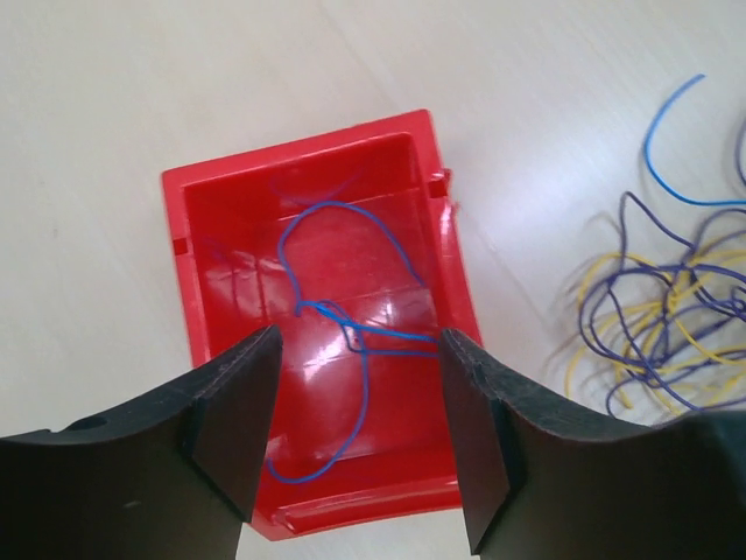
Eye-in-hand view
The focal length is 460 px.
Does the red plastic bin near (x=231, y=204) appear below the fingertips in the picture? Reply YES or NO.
NO
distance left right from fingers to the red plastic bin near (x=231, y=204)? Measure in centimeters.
6.3 centimetres left
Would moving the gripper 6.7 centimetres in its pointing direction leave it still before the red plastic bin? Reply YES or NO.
YES
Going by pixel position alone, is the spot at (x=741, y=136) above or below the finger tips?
above
